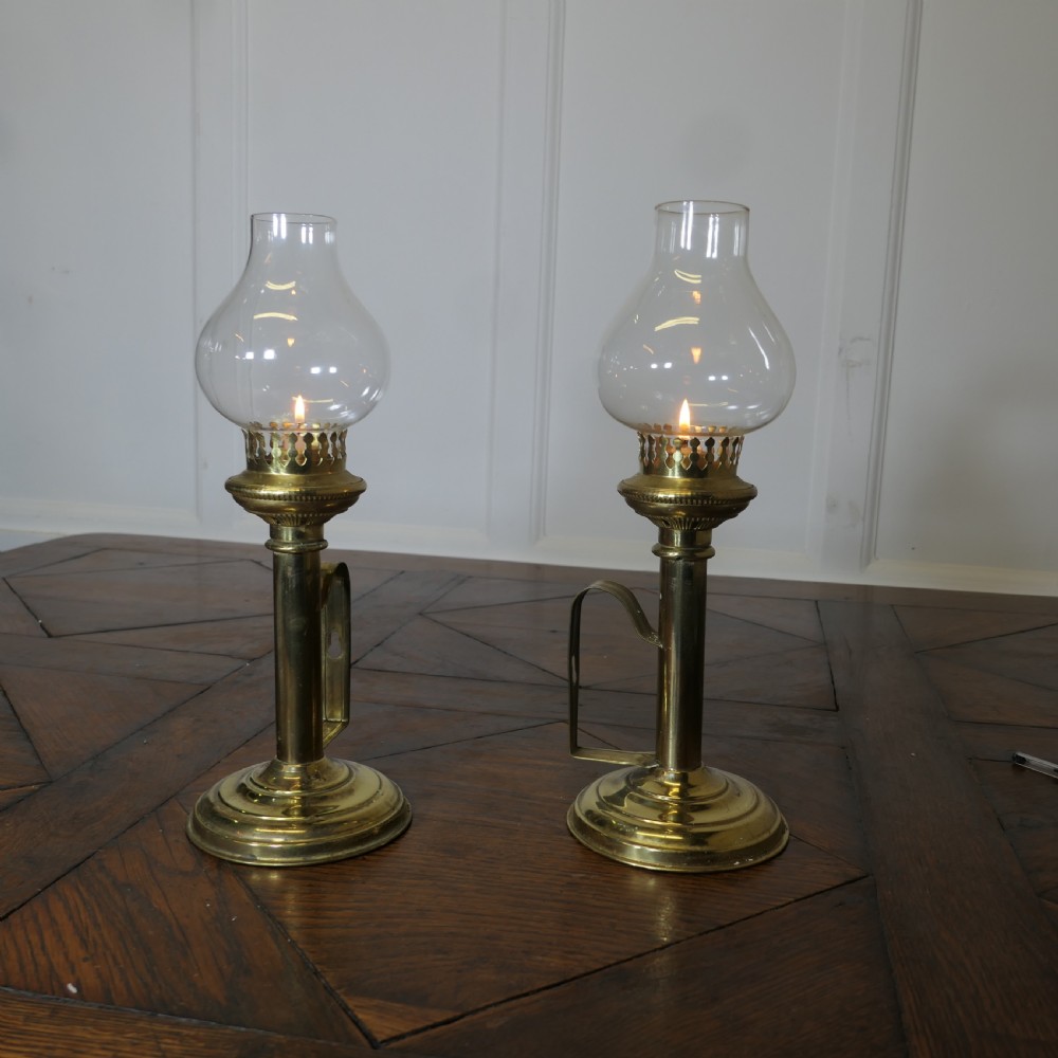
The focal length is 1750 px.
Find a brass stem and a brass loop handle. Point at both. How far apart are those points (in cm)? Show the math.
Brass stem: at (681, 646), depth ≈ 90.7 cm
Brass loop handle: at (575, 672), depth ≈ 92.7 cm
Difference in the image plane ≈ 5.7 cm
Depth difference = 92.7 - 90.7 = 2.0 cm
Distance = sqrt(difference in the image plane^2 + depth difference^2) = sqrt(5.7^2 + 2.0^2) = 6.0 cm
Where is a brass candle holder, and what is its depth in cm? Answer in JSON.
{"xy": [685, 495], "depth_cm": 87.4}
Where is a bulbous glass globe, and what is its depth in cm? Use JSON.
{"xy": [696, 334], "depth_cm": 86.0}
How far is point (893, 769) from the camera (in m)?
0.991
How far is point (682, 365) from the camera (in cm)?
86.1
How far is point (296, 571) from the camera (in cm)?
90.2
